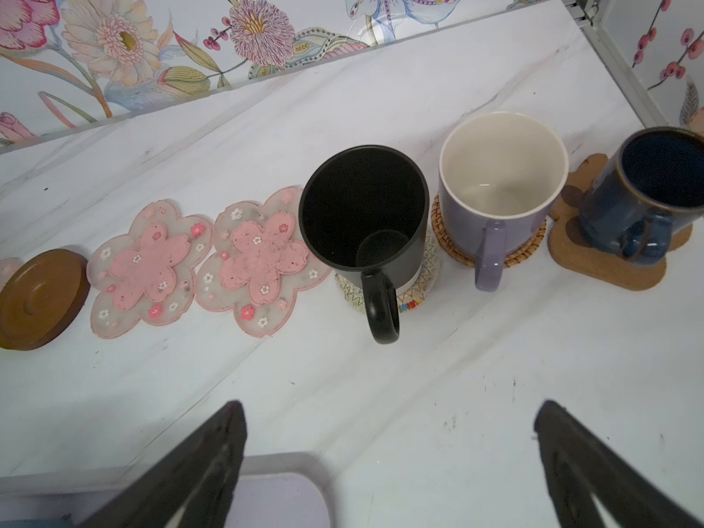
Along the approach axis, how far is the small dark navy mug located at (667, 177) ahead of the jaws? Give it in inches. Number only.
6.1
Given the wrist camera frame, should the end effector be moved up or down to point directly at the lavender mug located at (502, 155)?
up
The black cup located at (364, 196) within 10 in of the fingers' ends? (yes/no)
Yes.
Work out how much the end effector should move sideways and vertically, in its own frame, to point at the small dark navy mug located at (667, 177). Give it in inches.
right 8.3; up 1.3
